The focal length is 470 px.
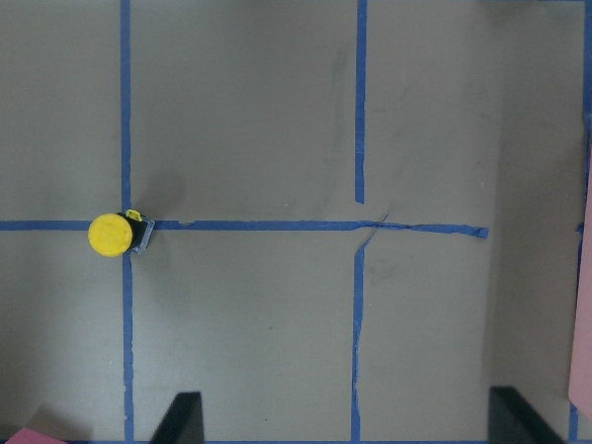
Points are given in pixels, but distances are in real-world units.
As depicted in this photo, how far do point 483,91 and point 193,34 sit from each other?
0.30 meters

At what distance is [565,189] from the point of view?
485 millimetres

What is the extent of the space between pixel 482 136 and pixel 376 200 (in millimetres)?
127

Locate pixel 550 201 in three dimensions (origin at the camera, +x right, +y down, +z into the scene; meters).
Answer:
(0.266, -0.021, 0.485)

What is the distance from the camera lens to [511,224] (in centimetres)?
48.7

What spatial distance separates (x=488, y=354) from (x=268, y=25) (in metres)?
0.41

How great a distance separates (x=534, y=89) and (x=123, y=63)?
422 mm

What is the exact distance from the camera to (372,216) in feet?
1.60

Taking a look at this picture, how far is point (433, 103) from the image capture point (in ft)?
1.58

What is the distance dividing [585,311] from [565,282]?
3.4cm

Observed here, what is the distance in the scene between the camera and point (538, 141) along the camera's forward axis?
1.584ft

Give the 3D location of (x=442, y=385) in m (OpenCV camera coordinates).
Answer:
(0.157, 0.175, 0.495)

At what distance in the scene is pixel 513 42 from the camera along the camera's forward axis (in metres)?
0.48

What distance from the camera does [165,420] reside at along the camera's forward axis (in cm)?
12.7

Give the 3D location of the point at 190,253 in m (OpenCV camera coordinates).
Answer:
(-0.110, 0.033, 0.493)

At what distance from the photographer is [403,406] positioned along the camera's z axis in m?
0.50

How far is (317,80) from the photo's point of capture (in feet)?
1.59

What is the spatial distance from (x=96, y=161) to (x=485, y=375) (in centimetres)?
46.6
